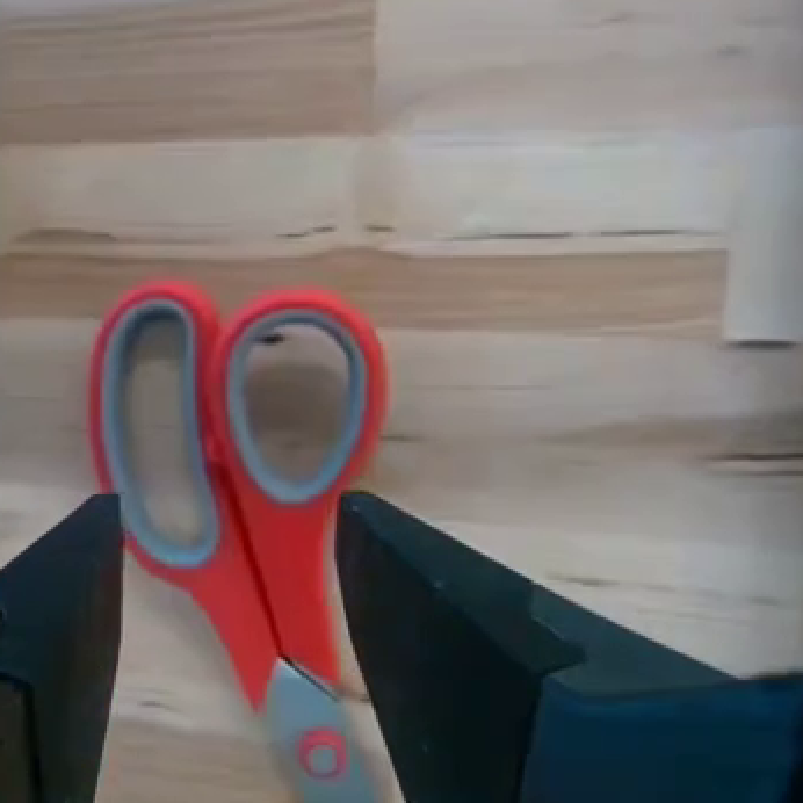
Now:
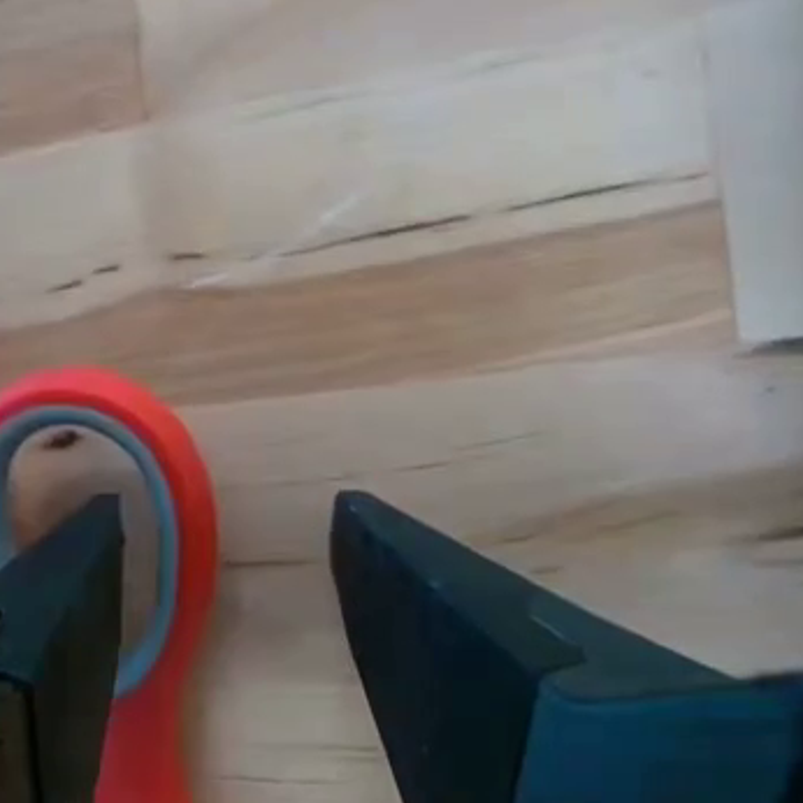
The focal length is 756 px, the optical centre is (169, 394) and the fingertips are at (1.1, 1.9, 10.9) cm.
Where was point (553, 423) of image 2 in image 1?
[599, 372]
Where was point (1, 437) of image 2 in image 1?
[245, 328]
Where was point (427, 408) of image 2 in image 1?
[523, 351]
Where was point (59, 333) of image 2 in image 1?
[285, 266]
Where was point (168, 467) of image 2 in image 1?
[369, 366]
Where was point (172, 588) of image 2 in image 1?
[350, 443]
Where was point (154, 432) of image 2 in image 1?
[353, 339]
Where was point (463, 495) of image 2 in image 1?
[534, 410]
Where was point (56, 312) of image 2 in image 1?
[284, 251]
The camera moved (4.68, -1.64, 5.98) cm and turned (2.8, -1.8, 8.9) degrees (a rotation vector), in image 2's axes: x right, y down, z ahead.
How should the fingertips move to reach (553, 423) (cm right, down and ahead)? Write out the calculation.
Match in image 1: (599, 372)
Lens distortion: small
Without the rotation = (599, 372) rotated by (-2.8, 1.8, -8.9) degrees = (624, 340)
Parallax in y = 340 - 423 = -83 px
Pixels from centre = 340 - 394 = -54 px
Depth = (focal length * move down - pixels from centre * move ahead) / parallax = (756 * (-1.64) - (-54) * 5.98) / (-83) = (-1239.84 - (-322.92)) / (-83) = -916.92 / (-83) = 11.0 cm
Right of the camera = (x - centre x) * depth / focal length = (553 - 169) * 11.0 / 756 = 5.6 cm
Down from the camera = (y - centre y) * depth / focal length = (423 - 394) * 11.0 / 756 = 0.4 cm
Offset = (right, down, depth) - fingertips = (5.6, 0.4, 11.0) - (1.1, 1.9, 10.9) = (4.5, -1.5, 0.1) cm
Is that point where the fingertips would close? maybe
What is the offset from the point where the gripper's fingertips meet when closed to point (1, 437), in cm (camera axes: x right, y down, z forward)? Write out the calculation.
Match in image 1: (245, 328)
Lens distortion: small
Without the rotation = (245, 328) rotated by (-2.8, 1.8, -8.9) degrees = (260, 352)
Parallax in x = 260 - 1 = 259 px
Pixels from centre = 260 - 169 = 91 px
Depth = (focal length * move right - pixels from centre * move ahead) / parallax = (756 * 4.68 - 91 * 5.98) / 259 = (3538.08 - 544.18) / 259 = 2993.9 / 259 = 11.6 cm
Right of the camera = (x - centre x) * depth / focal length = (1 - 169) * 11.6 / 756 = -2.6 cm
Down from the camera = (y - centre y) * depth / focal length = (437 - 394) * 11.6 / 756 = 0.7 cm
Offset = (right, down, depth) - fingertips = (-2.6, 0.7, 11.6) - (1.1, 1.9, 10.9) = (-3.7, -1.2, 0.7) cm
Is that point where the fingertips would close? maybe
